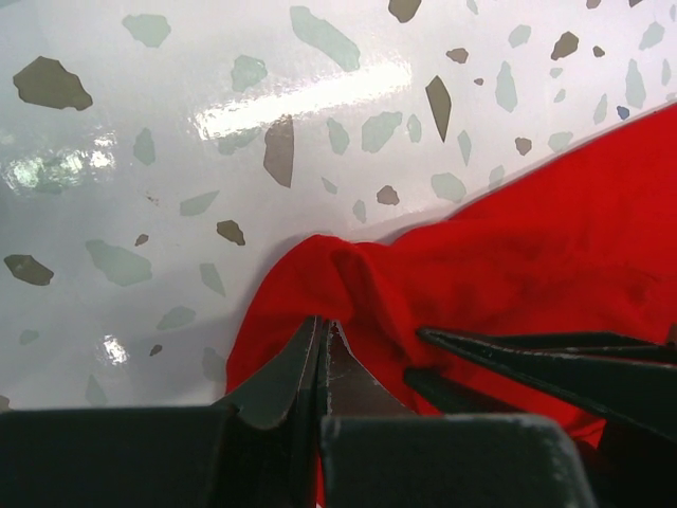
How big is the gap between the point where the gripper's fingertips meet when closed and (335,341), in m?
0.033

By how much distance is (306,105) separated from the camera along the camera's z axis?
0.157 m

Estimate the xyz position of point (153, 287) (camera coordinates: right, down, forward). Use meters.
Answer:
(-0.070, 0.011, 0.149)

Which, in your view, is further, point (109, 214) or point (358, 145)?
point (358, 145)

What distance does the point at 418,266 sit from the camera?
18.0 cm

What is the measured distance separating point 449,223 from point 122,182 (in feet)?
0.426

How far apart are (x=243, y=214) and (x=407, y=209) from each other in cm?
7.2

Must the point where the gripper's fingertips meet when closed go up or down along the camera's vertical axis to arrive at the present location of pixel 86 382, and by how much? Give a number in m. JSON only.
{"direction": "down", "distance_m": 0.021}

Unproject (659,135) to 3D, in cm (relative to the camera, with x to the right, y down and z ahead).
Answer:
(17.9, -6.9, 23.3)

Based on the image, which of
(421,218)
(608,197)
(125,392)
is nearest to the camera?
(125,392)

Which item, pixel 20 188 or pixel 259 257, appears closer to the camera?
pixel 20 188

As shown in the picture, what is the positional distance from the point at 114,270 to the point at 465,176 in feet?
0.497

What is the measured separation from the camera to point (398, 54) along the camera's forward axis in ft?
0.549

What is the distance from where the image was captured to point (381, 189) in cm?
17.7

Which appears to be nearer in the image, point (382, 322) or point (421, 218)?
point (382, 322)

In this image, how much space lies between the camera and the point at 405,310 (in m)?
0.174

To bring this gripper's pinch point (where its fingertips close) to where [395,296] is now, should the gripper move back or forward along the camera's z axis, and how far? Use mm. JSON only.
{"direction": "forward", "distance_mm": 21}

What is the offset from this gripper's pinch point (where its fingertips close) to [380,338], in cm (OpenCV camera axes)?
(2.3, 1.0, 2.7)

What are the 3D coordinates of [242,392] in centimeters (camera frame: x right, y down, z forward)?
(-2.0, 2.7, 8.2)

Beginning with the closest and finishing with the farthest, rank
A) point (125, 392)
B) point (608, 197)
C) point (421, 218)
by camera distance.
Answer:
point (125, 392) < point (421, 218) < point (608, 197)

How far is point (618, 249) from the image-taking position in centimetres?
23.0

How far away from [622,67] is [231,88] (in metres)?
0.206

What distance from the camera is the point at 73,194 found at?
0.134 metres

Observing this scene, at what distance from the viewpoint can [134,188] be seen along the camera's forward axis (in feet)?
0.461

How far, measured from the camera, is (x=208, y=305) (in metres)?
0.158

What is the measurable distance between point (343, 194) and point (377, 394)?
10.4 cm

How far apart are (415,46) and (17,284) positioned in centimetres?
17.0
